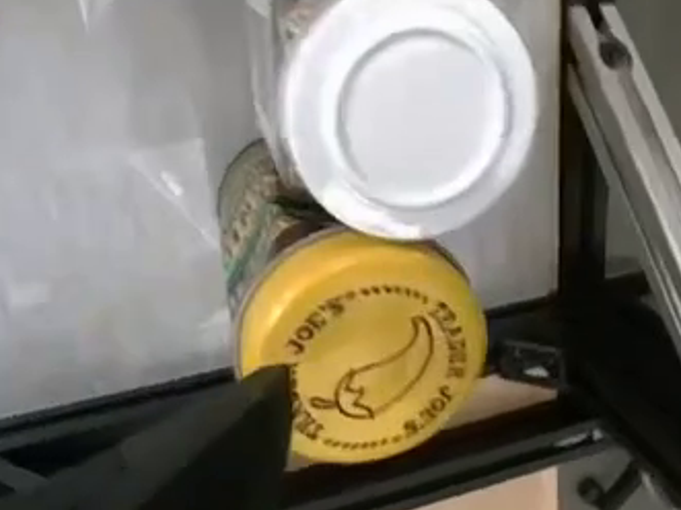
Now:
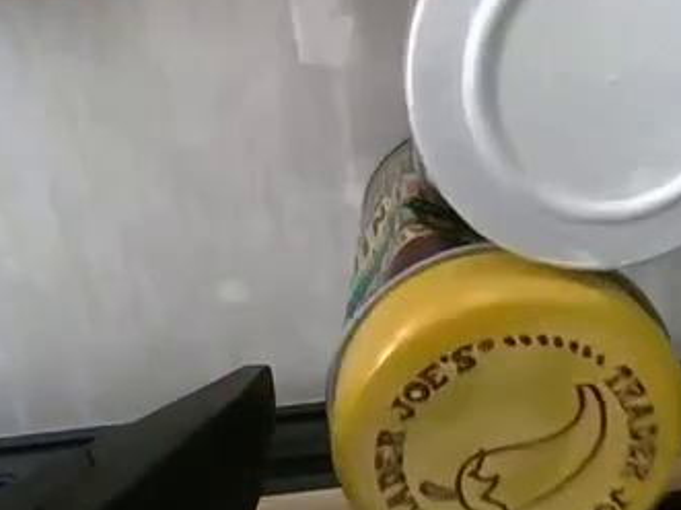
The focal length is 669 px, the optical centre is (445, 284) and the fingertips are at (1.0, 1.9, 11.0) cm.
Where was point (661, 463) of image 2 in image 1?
[471, 366]
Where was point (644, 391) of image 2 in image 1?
[455, 317]
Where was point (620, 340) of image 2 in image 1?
[436, 284]
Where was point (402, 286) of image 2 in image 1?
[285, 262]
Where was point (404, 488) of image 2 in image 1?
[299, 404]
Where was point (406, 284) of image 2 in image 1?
[288, 260]
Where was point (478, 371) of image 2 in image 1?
[345, 314]
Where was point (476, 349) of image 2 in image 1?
[343, 299]
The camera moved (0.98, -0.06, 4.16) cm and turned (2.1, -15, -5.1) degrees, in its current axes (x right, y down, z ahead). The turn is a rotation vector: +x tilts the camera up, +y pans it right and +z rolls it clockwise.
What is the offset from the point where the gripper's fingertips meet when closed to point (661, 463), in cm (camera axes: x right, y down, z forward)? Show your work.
In image 1: (471, 366)
Lens distortion: small
Corrected for the turn = (471, 366) rotated by (-2.1, 15, 5.1) degrees = (644, 406)
Shift in y = 406 - 463 = -57 px
Pixels from centre = 406 - 284 = 122 px
Depth = (focal length * move down - pixels from centre * move ahead) / shift = (669 * (-0.06) - 122 * 4.16) / (-57) = (-40.14 - 507.52) / (-57) = -547.66 / (-57) = 9.6 cm
Right of the camera = (x - centre x) * depth / focal length = (661 - 445) * 9.6 / 669 = 3.1 cm
Down from the camera = (y - centre y) * depth / focal length = (463 - 284) * 9.6 / 669 = 2.6 cm
From the fingertips = (right, down, depth) - fingertips = (3.1, 2.6, 9.6) - (1.0, 1.9, 11.0) = (2.1, 0.7, -1.4) cm
Between the fingers? maybe
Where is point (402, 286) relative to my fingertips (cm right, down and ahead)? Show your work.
In image 1: (285, 262)
Lens distortion: small
Corrected for the turn = (285, 262) rotated by (-2.1, 15, 5.1) degrees = (464, 281)
Shift in x = 464 - 402 = 62 px
Pixels from centre = 464 - 445 = 19 px
Depth = (focal length * move right - pixels from centre * move ahead) / shift = (669 * 0.98 - 19 * 4.16) / 62 = (655.62 - 79.04) / 62 = 576.58 / 62 = 9.3 cm
Right of the camera = (x - centre x) * depth / focal length = (402 - 445) * 9.3 / 669 = -0.6 cm
Down from the camera = (y - centre y) * depth / focal length = (286 - 284) * 9.3 / 669 = 0.0 cm
From the fingertips = (right, down, depth) - fingertips = (-0.6, 0.0, 9.3) - (1.0, 1.9, 11.0) = (-1.6, -1.9, -1.7) cm
Between the fingers? no
